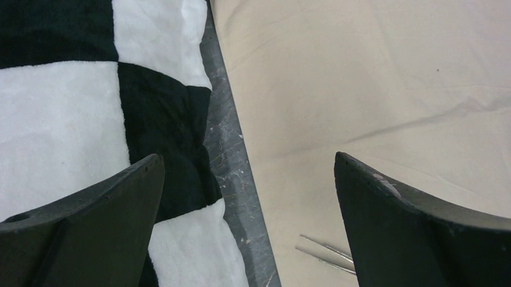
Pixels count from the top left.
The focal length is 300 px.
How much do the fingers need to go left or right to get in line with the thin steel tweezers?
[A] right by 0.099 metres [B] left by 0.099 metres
[A] right by 0.099 metres

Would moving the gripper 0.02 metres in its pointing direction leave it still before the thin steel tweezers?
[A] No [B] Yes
[B] Yes

